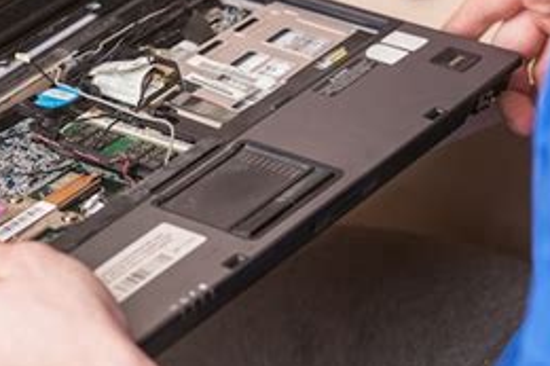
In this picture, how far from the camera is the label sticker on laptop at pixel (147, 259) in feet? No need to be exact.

Depth: 4 ft.

